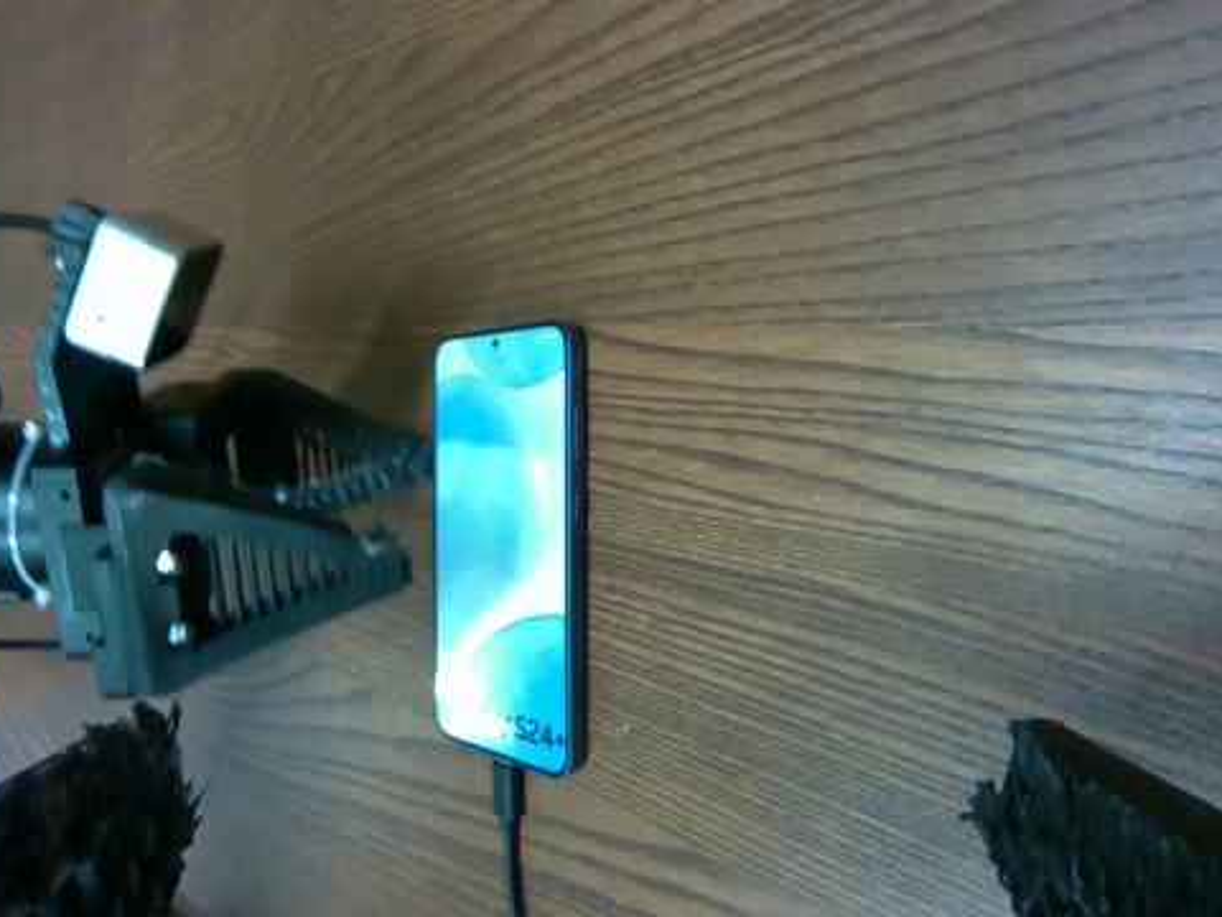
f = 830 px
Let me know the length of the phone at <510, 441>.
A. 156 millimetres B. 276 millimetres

A.

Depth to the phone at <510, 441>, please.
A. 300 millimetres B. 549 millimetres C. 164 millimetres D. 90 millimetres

A.

